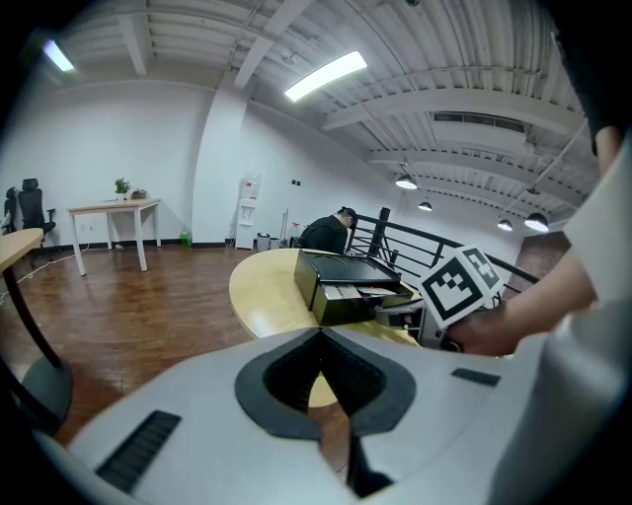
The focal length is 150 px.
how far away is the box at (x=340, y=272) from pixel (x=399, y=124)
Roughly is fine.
That's roughly 3.5 m.
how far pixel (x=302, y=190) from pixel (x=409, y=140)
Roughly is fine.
Best guess: 2.7 m.
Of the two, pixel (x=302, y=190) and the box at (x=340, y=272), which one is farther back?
Pixel (x=302, y=190), I'd say.
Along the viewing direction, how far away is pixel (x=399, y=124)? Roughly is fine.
I'd estimate 2.1 m.
